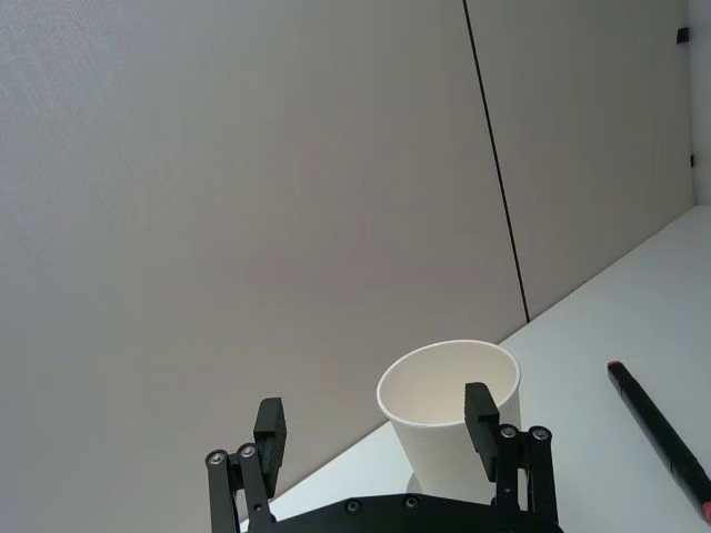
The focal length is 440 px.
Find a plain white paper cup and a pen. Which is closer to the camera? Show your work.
Plain white paper cup: pixel (420, 389), depth ≈ 31.0 cm
Pen: pixel (684, 469), depth ≈ 27.4 cm
Depths: 27.4 < 31.0
Closer: pen
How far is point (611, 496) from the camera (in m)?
0.289
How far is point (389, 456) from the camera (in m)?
0.384
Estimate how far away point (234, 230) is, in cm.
33.4
